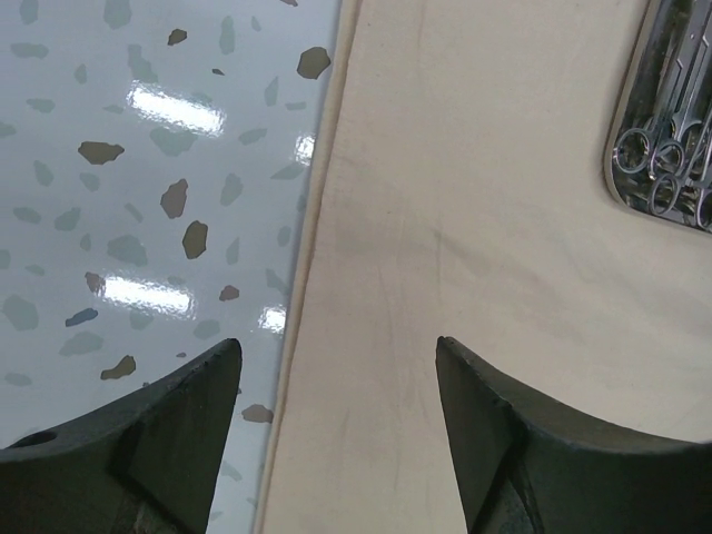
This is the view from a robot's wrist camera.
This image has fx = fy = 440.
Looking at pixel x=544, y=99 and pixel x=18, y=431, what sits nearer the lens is pixel x=18, y=431.
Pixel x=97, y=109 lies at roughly 20.7 cm from the camera.
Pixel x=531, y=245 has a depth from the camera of 28.2 cm.
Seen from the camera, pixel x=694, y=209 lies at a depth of 30.0 cm.
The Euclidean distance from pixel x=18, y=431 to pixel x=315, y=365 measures 15.9 cm.
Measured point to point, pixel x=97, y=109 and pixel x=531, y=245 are 25.7 cm apart.
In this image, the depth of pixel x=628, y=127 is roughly 27.5 cm.
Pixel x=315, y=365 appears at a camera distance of 26.0 cm.
